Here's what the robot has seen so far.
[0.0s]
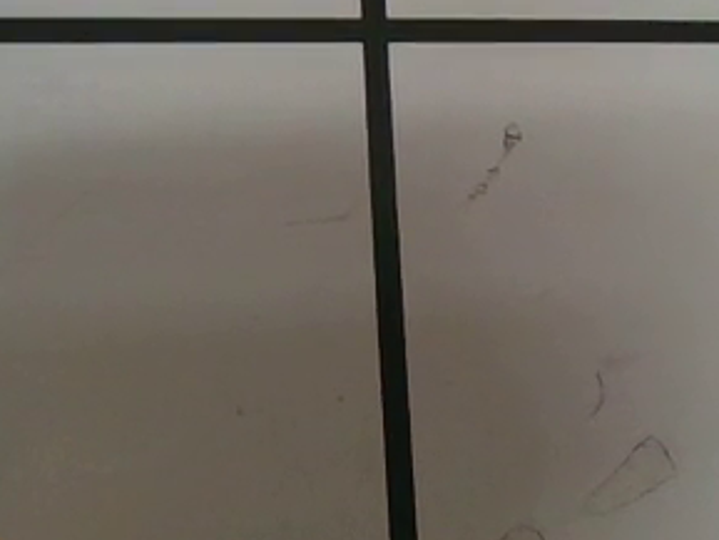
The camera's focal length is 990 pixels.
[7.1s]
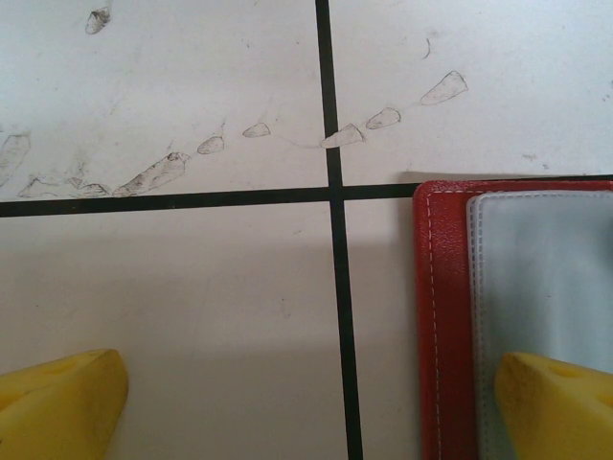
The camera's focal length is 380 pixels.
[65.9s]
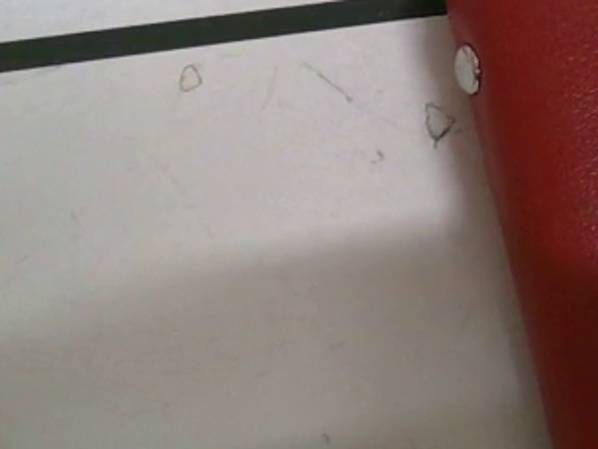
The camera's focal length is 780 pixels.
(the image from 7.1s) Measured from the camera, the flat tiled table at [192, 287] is 9.9 centimetres away.
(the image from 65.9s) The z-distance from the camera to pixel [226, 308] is 10.3 centimetres.
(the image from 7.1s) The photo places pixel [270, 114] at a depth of 10.5 centimetres.
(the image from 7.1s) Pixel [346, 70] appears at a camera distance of 10.8 centimetres.
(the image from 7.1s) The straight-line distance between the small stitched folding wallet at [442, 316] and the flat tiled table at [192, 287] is 6.5 centimetres.
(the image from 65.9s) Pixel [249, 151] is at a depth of 10.5 centimetres.
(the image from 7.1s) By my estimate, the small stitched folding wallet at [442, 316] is 9.7 centimetres from the camera.
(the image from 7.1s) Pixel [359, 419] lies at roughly 9.9 centimetres from the camera.
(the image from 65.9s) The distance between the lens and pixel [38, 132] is 10.2 centimetres.
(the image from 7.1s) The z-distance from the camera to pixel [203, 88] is 10.4 centimetres.
